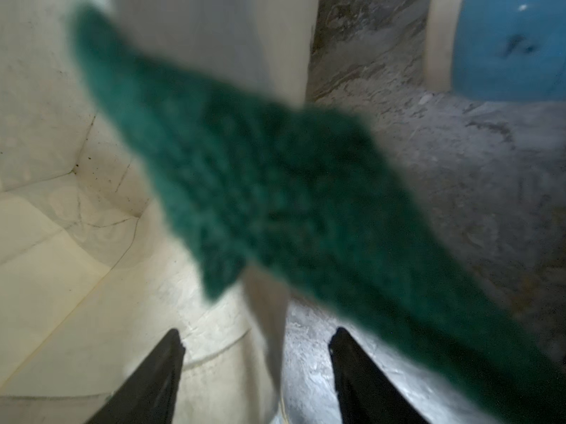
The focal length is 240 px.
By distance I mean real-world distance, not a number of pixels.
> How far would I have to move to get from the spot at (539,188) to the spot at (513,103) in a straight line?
The distance is about 3.5 centimeters.
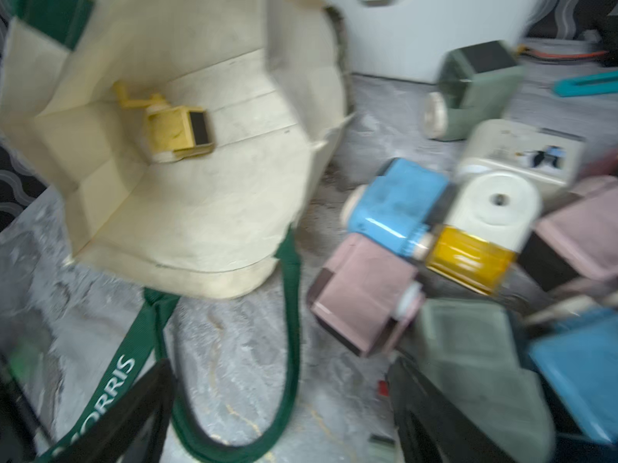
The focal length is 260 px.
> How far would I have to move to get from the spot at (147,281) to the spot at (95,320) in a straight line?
The distance is about 11.4 centimeters.
